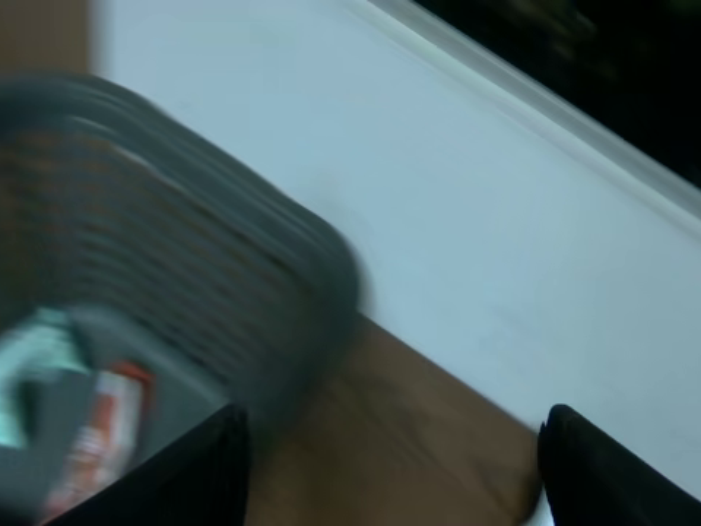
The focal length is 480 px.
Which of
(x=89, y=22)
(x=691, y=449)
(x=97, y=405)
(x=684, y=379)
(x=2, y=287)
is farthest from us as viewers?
(x=89, y=22)

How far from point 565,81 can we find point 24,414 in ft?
1.990

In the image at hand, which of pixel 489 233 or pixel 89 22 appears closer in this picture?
pixel 489 233

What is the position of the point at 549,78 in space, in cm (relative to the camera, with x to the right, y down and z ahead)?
(21.0, -19.5, 48.0)

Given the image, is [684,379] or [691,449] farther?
[691,449]

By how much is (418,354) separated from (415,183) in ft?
0.866

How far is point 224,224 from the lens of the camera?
389 millimetres

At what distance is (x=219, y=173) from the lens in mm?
376

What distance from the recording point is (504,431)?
0.640m

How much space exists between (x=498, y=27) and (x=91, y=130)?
39.5cm

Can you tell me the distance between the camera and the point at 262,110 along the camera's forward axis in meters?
0.587

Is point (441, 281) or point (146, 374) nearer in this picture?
point (146, 374)

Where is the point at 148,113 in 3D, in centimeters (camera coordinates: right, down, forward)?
(-15.5, -11.6, 38.0)

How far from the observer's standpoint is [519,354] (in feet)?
1.962

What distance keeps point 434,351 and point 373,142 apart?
12.09 inches

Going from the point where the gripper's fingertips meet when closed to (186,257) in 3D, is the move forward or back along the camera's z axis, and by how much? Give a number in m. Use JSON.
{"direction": "forward", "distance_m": 0.337}

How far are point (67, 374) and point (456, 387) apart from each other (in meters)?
0.464

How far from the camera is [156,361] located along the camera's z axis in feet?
1.679

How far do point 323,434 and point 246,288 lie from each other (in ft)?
0.764

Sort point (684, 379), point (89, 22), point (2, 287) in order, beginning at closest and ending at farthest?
point (2, 287)
point (684, 379)
point (89, 22)

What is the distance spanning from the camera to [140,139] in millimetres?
382

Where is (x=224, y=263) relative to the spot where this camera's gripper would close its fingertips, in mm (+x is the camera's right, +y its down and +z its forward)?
(-114, -33, 318)

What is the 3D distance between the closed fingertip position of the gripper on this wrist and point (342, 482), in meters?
0.481

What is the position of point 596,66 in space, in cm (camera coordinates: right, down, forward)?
(25.0, -20.0, 45.9)

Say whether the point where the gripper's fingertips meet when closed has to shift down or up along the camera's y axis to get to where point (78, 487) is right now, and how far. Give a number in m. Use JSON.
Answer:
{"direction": "down", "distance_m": 0.149}

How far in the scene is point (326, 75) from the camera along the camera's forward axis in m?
0.523

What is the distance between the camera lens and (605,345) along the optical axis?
52.9 centimetres
